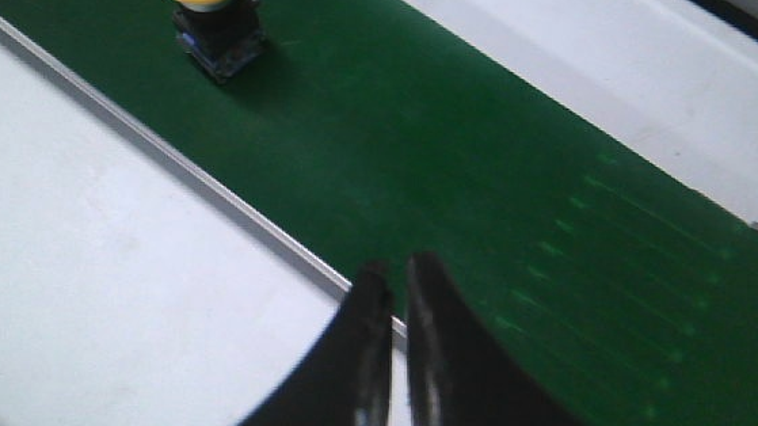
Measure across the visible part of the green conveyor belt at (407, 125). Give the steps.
Real size ≈ 14.0 cm
Edge pixels: (323, 256), (462, 42)
Size in the image = √((462 − 323)² + (256 − 42)²) = 255 px
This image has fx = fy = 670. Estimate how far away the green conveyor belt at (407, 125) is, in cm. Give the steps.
Depth = focal length × real size / size in the image = 670 × 14.0 / 255 = 36.8 cm
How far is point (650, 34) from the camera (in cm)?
47.1
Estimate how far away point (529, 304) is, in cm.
31.8
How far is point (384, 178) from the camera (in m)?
0.337
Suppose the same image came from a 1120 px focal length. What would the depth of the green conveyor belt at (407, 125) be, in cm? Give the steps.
Depth = focal length × real size / size in the image = 1120 × 14.0 / 255 = 61.5 cm
